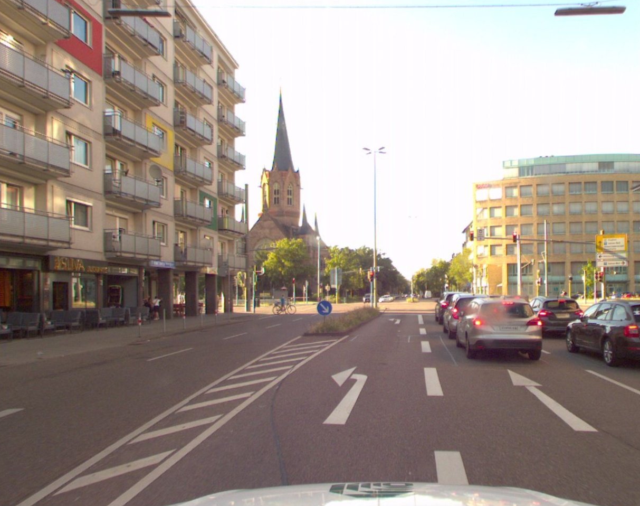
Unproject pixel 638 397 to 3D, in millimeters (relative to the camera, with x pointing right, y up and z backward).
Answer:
(4909, -2181, -7303)

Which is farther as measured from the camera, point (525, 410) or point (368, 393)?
point (368, 393)

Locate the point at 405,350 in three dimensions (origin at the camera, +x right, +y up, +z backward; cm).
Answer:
(249, -274, -1423)

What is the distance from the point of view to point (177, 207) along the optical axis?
33.2 meters

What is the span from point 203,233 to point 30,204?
52.6 feet

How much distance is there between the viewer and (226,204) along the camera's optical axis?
42644 mm

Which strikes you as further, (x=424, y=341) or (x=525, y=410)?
(x=424, y=341)

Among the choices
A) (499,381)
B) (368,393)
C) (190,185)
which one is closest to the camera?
(368,393)

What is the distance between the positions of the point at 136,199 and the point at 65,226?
20.4 ft

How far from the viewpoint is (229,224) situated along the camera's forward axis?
134 ft

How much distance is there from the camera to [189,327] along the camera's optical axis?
2643cm

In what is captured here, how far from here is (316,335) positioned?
1910cm

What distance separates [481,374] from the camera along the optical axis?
9.62m

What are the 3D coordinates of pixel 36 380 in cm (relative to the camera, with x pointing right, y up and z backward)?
(-554, -253, -1054)

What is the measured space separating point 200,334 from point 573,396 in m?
17.5

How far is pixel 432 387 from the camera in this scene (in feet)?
27.3

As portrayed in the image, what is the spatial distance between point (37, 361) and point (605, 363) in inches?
559

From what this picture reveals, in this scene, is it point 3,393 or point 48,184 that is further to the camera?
point 48,184

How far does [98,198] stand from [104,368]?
1545cm

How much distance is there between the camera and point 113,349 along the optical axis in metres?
16.7

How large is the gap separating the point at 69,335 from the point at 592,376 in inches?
748

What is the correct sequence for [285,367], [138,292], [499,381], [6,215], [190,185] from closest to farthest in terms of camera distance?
1. [499,381]
2. [285,367]
3. [6,215]
4. [138,292]
5. [190,185]

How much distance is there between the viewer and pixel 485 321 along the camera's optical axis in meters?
11.6
